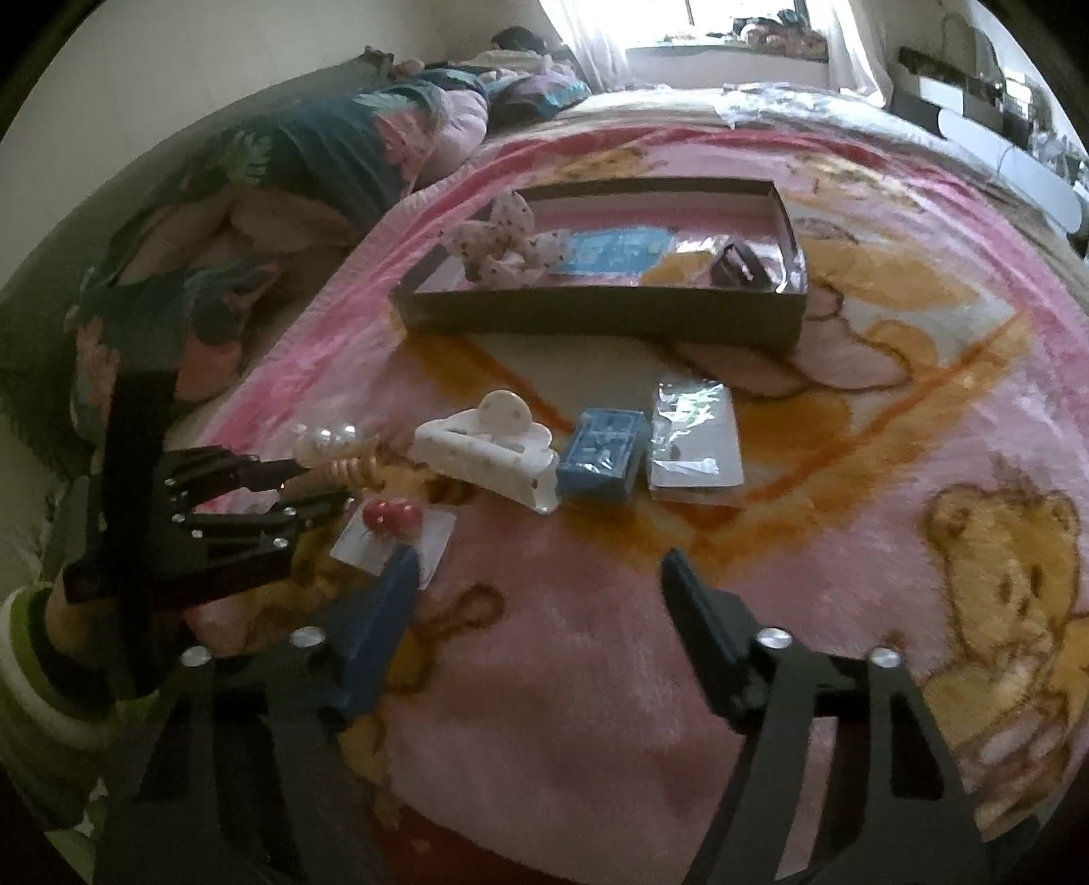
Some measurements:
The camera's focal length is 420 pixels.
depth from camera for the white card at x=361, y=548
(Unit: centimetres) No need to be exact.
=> That's 19 centimetres.
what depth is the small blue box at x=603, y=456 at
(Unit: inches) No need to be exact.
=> 7 inches from the camera.
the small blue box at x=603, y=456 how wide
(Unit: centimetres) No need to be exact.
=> About 3 centimetres.
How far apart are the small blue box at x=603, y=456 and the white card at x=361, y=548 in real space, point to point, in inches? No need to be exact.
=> Somewhere around 5 inches.
